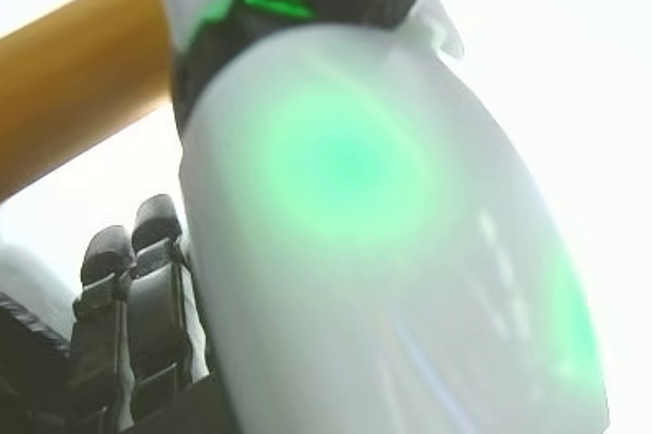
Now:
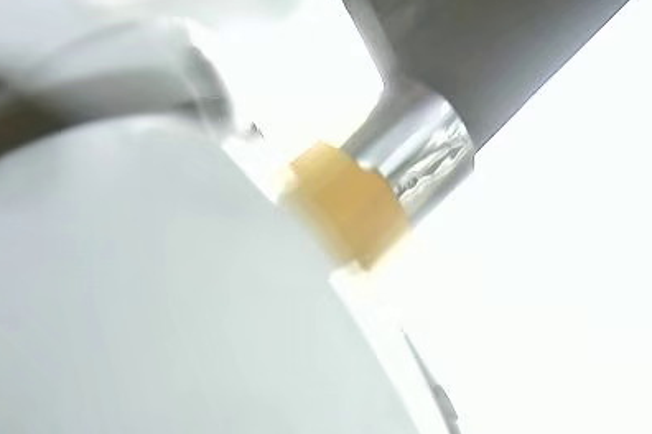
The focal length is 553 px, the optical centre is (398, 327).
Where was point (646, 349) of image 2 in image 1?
[627, 318]
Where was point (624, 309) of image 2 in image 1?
[606, 274]
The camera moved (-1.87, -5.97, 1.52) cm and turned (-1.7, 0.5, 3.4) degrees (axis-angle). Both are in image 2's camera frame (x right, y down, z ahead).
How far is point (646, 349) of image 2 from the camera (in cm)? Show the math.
Match in image 1: (627, 318)
Lens distortion: small
Corrected for the turn = (627, 318) rotated by (1.7, -0.5, -3.4) degrees = (620, 288)
Parallax in y = 288 - 349 = -61 px
Pixels from centre = 288 - 327 = -39 px
Depth = (focal length × move down - pixels from centre × move ahead) / parallax = (553 × (-5.97) - (-39) × 1.52) / (-61) = (-3301.41 - (-59.28)) / (-61) = -3242.13 / (-61) = 53.1 cm
